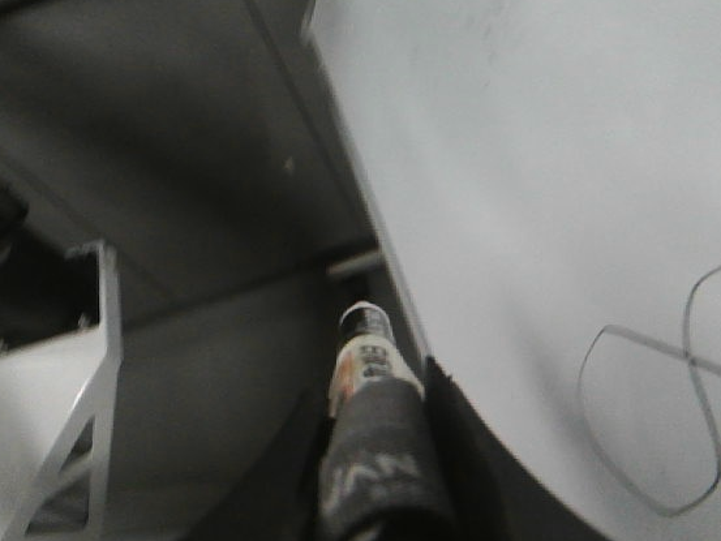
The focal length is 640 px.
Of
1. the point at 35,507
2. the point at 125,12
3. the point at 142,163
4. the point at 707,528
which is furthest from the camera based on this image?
the point at 142,163

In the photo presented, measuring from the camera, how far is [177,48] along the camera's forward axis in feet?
2.64

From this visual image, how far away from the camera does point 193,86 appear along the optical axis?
857mm

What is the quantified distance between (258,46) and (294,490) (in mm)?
823

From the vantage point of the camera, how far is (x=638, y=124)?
0.31 metres

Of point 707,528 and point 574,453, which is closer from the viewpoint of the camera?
point 707,528

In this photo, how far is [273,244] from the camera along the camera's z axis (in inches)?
47.45

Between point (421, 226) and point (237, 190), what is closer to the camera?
point (421, 226)

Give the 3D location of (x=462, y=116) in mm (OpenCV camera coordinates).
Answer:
(72, -109, 451)

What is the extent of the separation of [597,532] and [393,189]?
511mm

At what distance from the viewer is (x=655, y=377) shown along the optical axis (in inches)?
12.26

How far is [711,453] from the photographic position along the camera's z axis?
28.5 cm

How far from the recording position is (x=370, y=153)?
611mm

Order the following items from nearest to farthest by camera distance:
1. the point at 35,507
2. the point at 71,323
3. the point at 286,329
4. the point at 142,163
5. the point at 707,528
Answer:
the point at 707,528 → the point at 71,323 → the point at 35,507 → the point at 142,163 → the point at 286,329

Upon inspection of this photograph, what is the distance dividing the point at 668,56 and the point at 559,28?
0.257 feet

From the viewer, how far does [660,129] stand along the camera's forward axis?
29.5 cm

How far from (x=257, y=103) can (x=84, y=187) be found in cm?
29.1

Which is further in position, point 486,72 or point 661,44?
point 486,72

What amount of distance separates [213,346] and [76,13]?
768 mm

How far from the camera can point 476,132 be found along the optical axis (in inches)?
17.13

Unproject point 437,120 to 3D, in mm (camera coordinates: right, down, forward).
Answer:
(58, -113, 483)

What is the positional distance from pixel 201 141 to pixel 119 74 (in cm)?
15.5

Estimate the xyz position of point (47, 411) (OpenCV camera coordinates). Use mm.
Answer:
(-245, 110, 515)
